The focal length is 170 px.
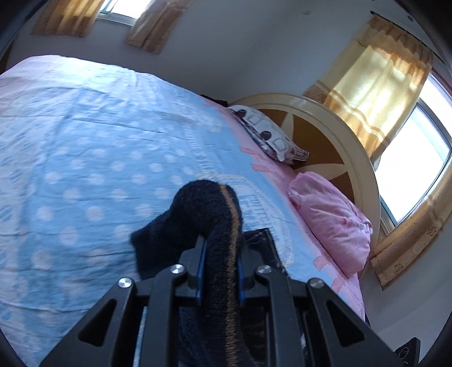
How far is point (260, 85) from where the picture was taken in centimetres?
151.6

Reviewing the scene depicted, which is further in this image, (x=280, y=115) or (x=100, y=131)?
(x=280, y=115)

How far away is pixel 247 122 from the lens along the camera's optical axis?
1.111 meters

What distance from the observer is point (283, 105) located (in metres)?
1.274

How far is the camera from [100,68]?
0.539 metres

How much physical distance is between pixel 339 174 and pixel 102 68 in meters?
1.544

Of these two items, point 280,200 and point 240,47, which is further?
point 240,47

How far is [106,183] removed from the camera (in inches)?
10.32

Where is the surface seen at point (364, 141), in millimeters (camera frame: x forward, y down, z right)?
(897, -378, 1043)

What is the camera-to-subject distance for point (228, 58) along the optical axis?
5.371ft

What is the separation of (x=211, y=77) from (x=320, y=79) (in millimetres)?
1296

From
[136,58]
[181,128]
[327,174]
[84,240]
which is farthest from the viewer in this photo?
[136,58]

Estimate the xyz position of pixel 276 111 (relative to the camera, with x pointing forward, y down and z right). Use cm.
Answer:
(132.7, -70.8, 47.9)

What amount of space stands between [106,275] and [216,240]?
0.189 m

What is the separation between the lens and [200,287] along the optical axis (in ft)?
0.229

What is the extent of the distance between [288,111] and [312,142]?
13.52 inches

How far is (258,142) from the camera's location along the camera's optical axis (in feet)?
3.476

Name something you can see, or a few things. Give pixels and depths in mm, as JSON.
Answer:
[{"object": "bed", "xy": [85, 169], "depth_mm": 244}]
